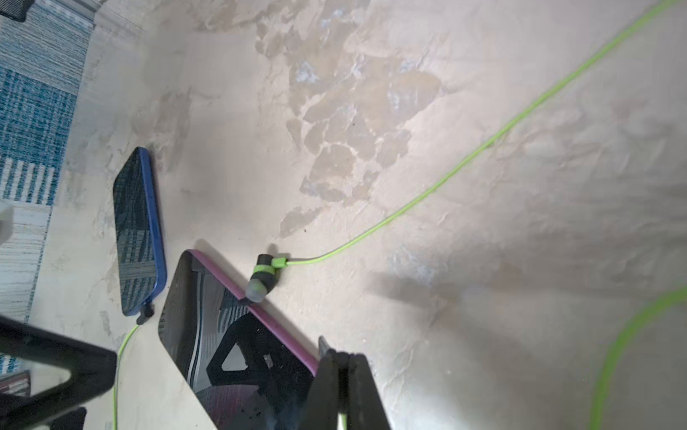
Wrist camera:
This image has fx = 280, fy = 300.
How far off is the blue-rimmed phone at 137,230 from the earbud at 263,275 in cm? Number only.
18.6
The blue-rimmed phone at 137,230 or the spot at pixel 89,41: which one is farther away from the camera?
spot at pixel 89,41
Estimate how far the spot at pixel 259,414 lies from the spot at pixel 89,41 in the physical scene. Give it in cm. Number only.
68.6
Can you tell how far the spot at pixel 166,350 is from the camera in cm? Number only.
22.0
